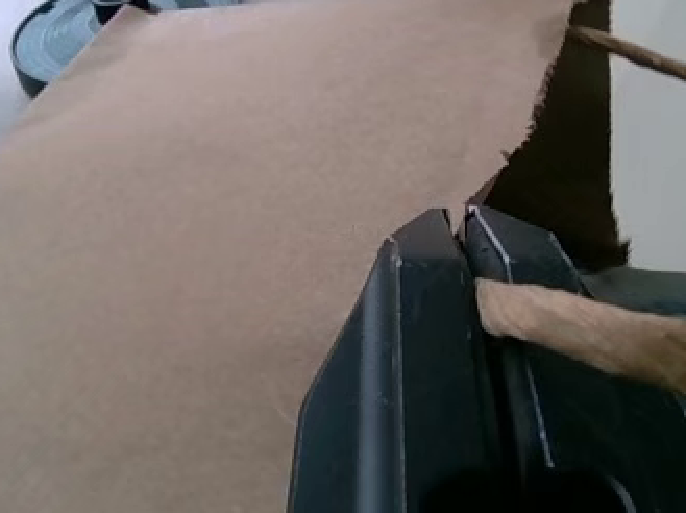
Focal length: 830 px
<question>The point at x=564, y=330 is how far from the camera in centimeters? Reply in plain English.</question>
<answer>Seen from the camera, the point at x=564, y=330 lies at a depth of 6.3 cm.</answer>
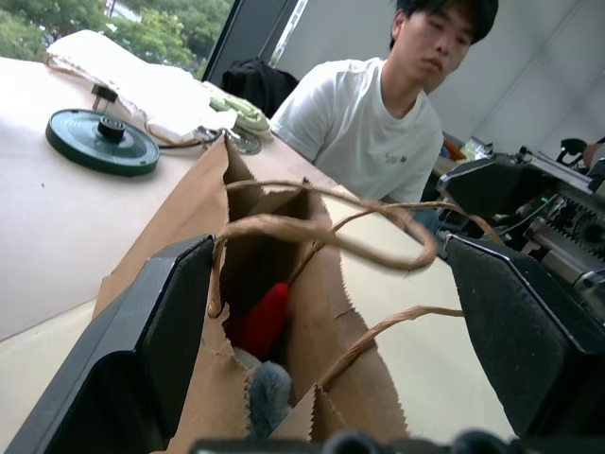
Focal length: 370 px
<question>The red plush toy at x=264, y=317 is how far from the camera in centimeters? Reply in plain English.</question>
<answer>Seen from the camera, the red plush toy at x=264, y=317 lies at a depth of 22.7 cm.</answer>
